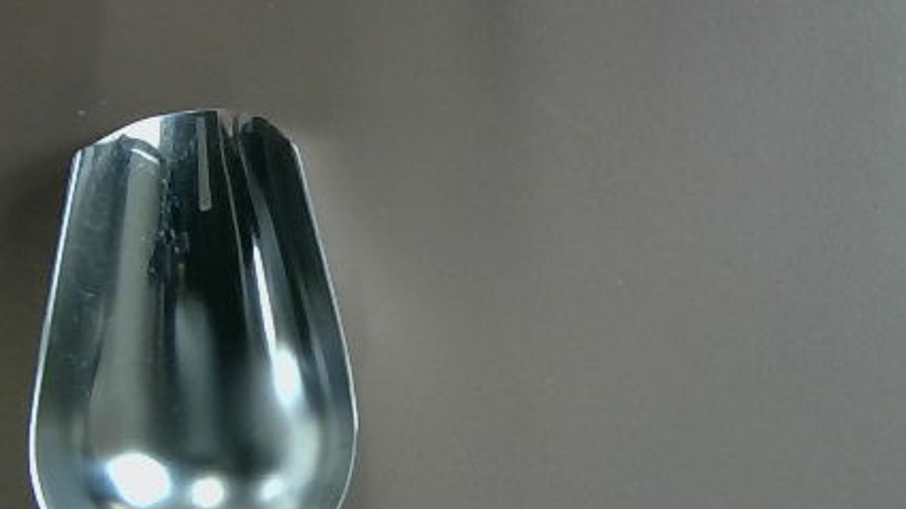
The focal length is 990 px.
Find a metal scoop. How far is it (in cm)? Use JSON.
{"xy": [190, 441], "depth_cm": 30.2}
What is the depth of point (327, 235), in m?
0.323
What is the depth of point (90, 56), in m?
0.321
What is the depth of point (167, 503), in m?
0.300
